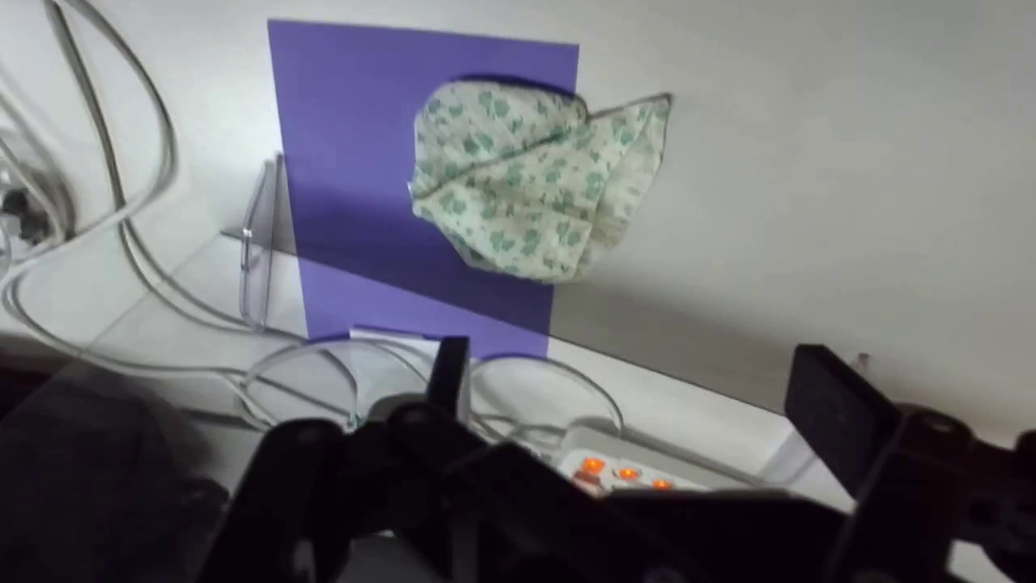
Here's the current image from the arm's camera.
1. Planning a pinch grasp on the green-patterned towel at pixel 534,172: how wide is it? Use meters.
0.206 m
2. Which object has the greater depth, the purple sheet at pixel 358,74 or the white power strip at pixel 605,464?
the white power strip
3. Give an estimate of the distance between the green-patterned towel at pixel 534,172 and the purple sheet at pixel 358,74. Use meters.
0.172 m
